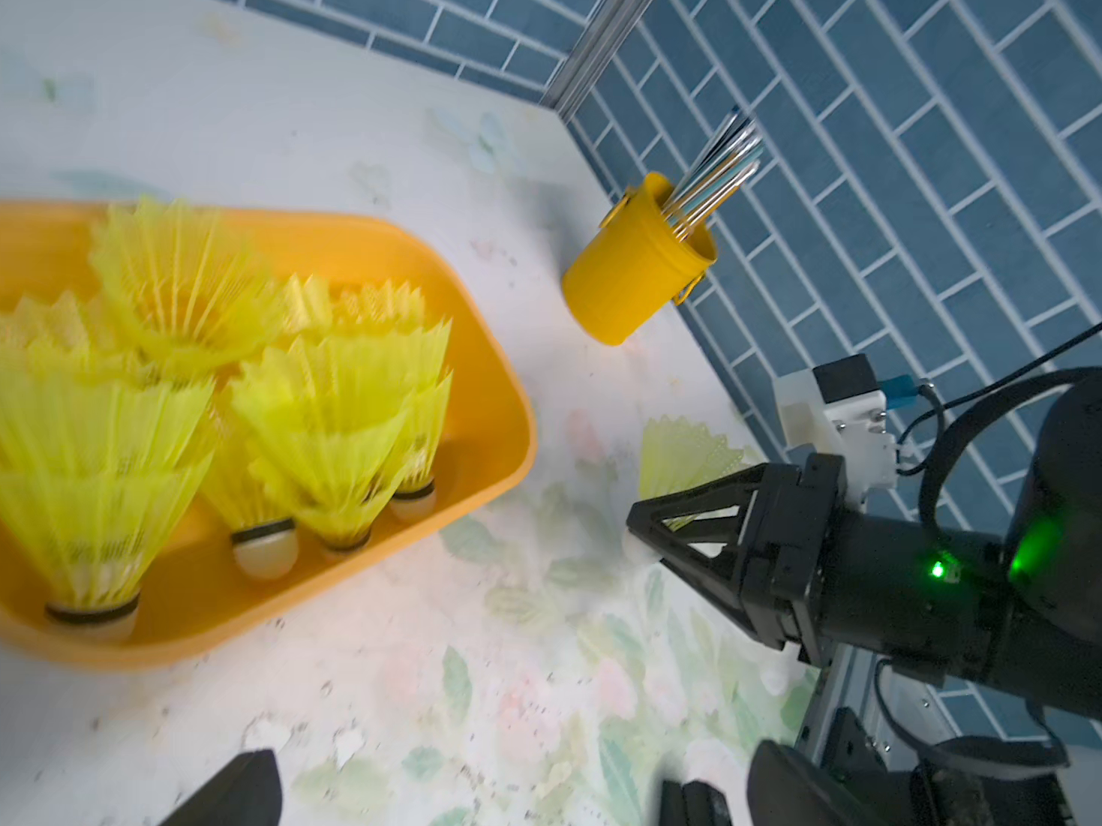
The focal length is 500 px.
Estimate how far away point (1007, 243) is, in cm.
48.0
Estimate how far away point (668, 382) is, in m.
0.549
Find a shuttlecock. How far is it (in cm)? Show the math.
Pixel: (191, 292)
Edge pixels: (115, 317), (247, 243)
Apparent size = sqrt((247 - 115)^2 + (317 - 243)^2) = 151 px
Real size: about 6.3 cm
Depth = focal length * real size / apparent size = 500 * 6.3 / 151 = 20.9 cm
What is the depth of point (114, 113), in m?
0.288
